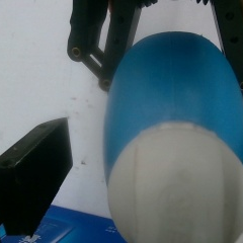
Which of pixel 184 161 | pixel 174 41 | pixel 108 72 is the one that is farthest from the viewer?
pixel 108 72

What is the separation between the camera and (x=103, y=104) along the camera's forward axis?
34.7 cm

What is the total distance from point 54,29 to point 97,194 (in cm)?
27.3

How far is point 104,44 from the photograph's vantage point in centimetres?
34.6

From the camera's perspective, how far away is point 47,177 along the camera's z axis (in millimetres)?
98

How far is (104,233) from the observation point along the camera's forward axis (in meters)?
0.298

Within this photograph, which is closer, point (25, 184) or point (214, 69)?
point (214, 69)

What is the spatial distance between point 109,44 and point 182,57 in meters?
0.041

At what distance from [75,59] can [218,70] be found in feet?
0.210

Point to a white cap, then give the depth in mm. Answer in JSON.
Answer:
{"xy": [179, 186], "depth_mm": 49}

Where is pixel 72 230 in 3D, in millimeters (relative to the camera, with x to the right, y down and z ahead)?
(-65, 145, 299)

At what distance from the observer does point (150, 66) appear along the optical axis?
6.4 cm

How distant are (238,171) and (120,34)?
6.9cm

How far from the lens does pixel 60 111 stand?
364mm

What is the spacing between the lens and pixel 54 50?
36.8 centimetres

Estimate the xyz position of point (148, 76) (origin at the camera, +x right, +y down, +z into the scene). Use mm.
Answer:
(8, -13, 62)

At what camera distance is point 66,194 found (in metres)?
0.359

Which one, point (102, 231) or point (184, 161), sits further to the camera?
point (102, 231)
